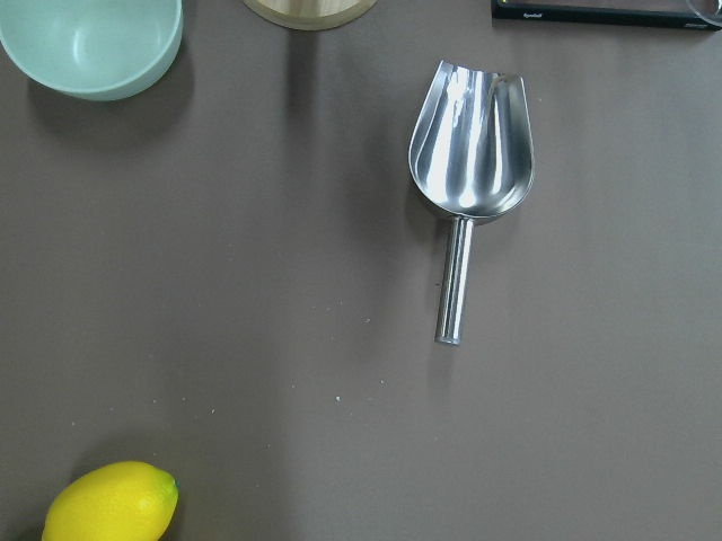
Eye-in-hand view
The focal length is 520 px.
i need the depth for point [325, 435]
Round it.
0.41 meters

Is point [438, 346] at a shallower depth than point [109, 499]?
no

is the camera less than 0.5 meters away from the metal scoop located at [469, 180]
yes

Where along the depth axis is point [246, 98], counting from the camera? Round it.
0.44 meters

In this picture, how far from the camera is point [142, 375]? Round it.
0.41 meters

